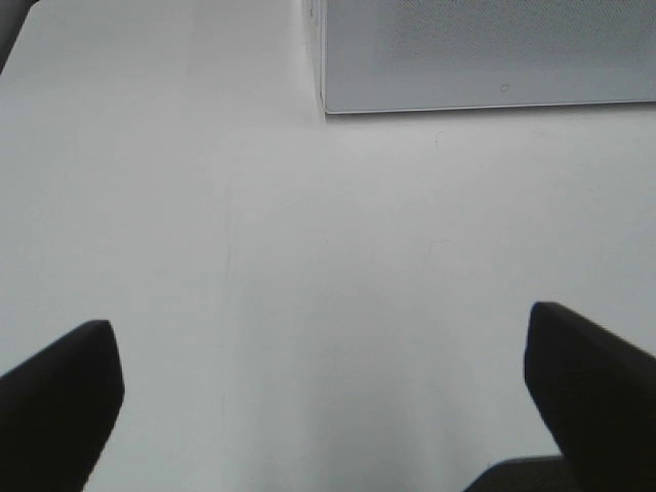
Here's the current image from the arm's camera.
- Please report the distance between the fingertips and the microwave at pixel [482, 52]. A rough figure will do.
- ~16 inches.
